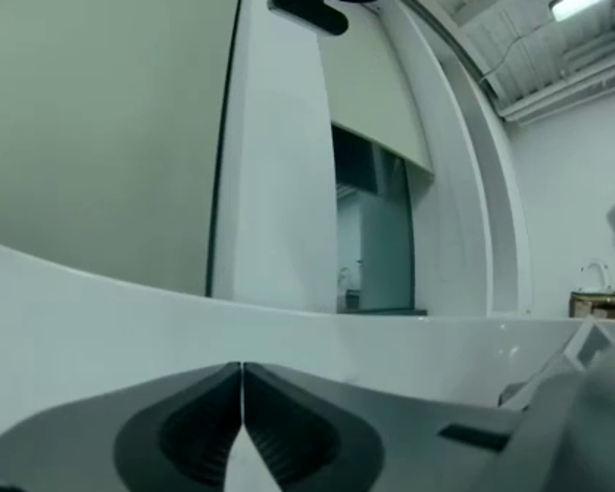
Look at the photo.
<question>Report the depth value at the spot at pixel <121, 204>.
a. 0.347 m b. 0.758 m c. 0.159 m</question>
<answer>a</answer>
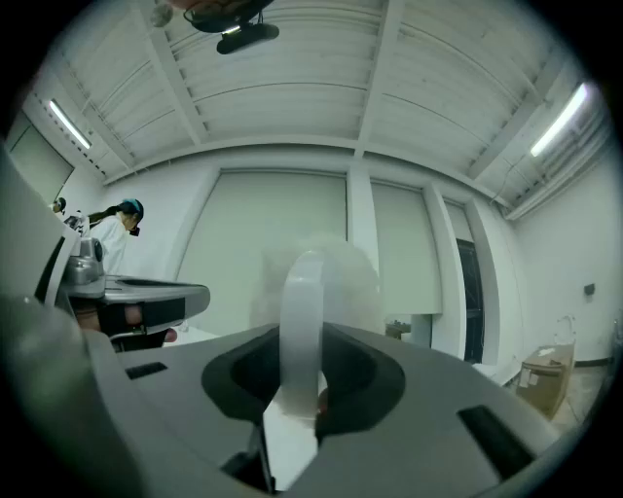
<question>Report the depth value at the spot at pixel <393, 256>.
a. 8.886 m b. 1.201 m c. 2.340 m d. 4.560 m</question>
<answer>b</answer>
